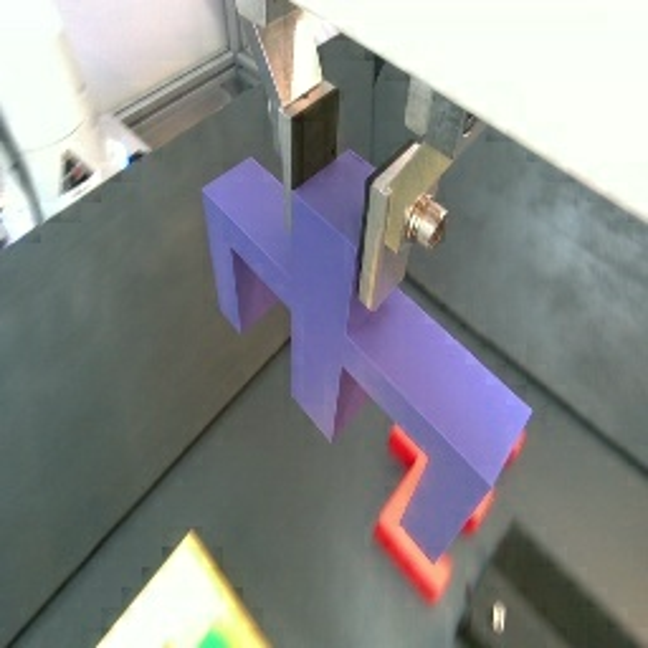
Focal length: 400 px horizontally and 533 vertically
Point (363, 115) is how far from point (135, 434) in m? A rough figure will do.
0.41 meters
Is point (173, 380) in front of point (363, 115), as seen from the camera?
Yes
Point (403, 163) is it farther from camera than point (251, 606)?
No
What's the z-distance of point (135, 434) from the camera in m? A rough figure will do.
0.38 meters
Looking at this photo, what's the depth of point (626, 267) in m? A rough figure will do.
0.42 meters
